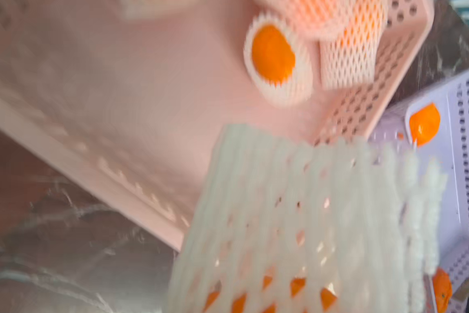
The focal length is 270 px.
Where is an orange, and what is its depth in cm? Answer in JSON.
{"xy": [273, 57], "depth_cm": 22.4}
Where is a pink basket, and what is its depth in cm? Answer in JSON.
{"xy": [118, 98], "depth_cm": 22.4}
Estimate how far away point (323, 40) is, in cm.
29.3
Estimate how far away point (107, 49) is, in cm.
21.6
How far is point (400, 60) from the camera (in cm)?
29.6
